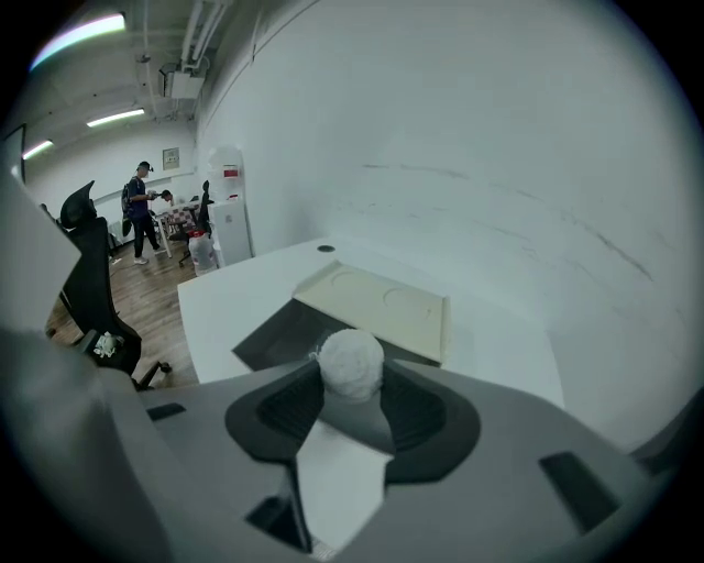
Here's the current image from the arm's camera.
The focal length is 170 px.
Could you estimate how far the surface at (208, 288) is from the camera?
A. 16.9 cm B. 32.7 cm
Answer: B. 32.7 cm
What is the Euclidean distance between the box located at (274, 335) and the surface at (241, 166)?
A. 41.1 cm B. 77.7 cm C. 278.1 cm D. 147.0 cm
Answer: D. 147.0 cm
What distance is the box located at (274, 335) from the camera at?
A. 53.5 cm B. 34.7 cm C. 22.5 cm D. 82.6 cm
Answer: C. 22.5 cm
How far is the ball located at (350, 362) from where the picture was taken?
A. 3.3 cm B. 5.6 cm C. 2.0 cm D. 9.4 cm
Answer: D. 9.4 cm
Tell me how far it is between the surface at (483, 157) and the surface at (426, 151).
A. 4.0 cm B. 7.8 cm C. 29.5 cm D. 15.2 cm
Answer: D. 15.2 cm
Depth estimate for the surface at (267, 348), please.
A. 14.3 cm B. 21.7 cm C. 9.4 cm
Answer: B. 21.7 cm
